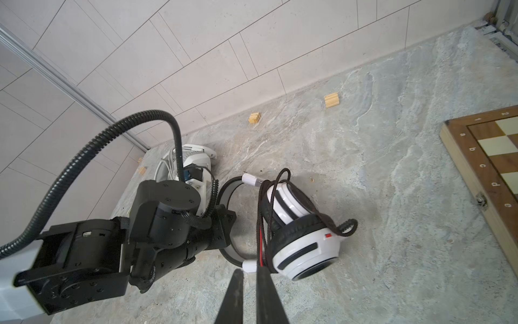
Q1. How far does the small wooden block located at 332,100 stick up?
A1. 1.5 centimeters

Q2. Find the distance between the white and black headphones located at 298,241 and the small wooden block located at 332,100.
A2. 36.2 centimeters

